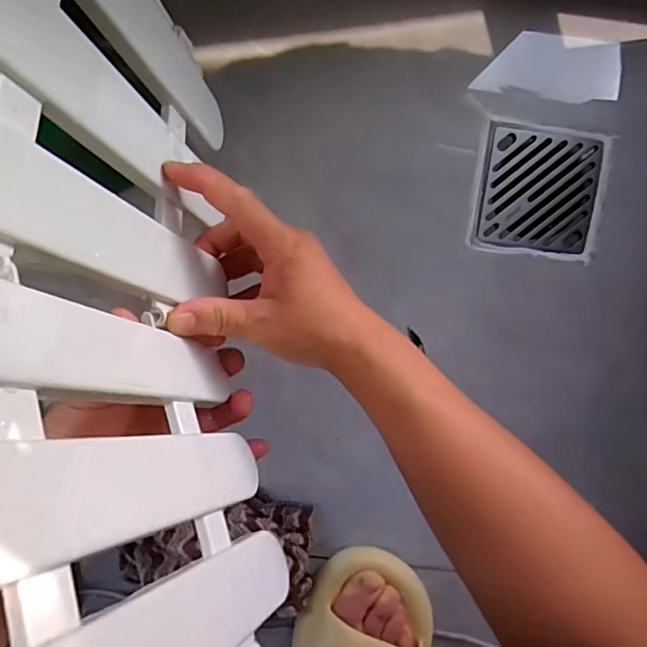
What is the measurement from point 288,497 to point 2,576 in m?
0.339

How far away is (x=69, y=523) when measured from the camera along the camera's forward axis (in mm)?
152

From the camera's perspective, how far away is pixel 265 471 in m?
0.457

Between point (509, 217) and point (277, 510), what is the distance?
31.7 centimetres

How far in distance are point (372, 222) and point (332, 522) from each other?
0.872 feet

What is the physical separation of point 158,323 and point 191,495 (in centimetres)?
9.0

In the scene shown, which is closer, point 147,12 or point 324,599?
point 147,12

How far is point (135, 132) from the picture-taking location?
0.248 metres

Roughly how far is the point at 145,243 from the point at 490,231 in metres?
0.289

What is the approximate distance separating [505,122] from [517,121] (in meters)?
0.011

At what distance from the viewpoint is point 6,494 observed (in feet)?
0.447

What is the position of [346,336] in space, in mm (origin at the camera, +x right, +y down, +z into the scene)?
(12, 7, 270)

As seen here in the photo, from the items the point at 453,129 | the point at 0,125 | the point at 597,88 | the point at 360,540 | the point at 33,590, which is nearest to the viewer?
the point at 33,590

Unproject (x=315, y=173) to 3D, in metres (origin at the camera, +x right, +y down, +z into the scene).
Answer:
(-0.007, -0.128, 0.431)

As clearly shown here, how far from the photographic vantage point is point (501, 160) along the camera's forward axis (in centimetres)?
41.5

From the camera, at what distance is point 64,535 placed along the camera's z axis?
0.148 m

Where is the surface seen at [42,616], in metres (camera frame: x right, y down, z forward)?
(-0.077, 0.080, 0.138)

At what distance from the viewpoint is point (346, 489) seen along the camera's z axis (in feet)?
1.458

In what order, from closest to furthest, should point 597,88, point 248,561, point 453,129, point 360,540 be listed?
point 248,561, point 453,129, point 360,540, point 597,88

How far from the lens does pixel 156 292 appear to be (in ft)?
0.851

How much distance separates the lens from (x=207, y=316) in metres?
0.269

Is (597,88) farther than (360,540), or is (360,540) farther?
(597,88)

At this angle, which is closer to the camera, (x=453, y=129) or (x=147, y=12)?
(x=147, y=12)
